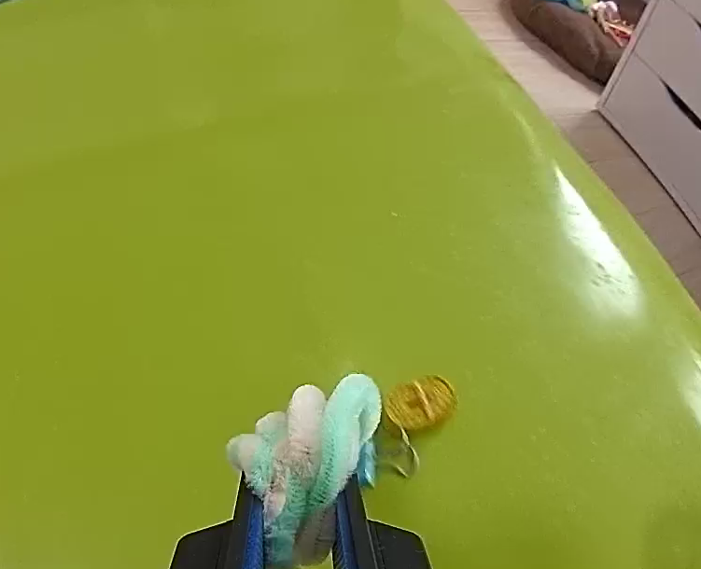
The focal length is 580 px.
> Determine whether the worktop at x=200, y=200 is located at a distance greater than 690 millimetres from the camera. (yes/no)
No
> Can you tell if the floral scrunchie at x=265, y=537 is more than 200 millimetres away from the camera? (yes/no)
Not visible
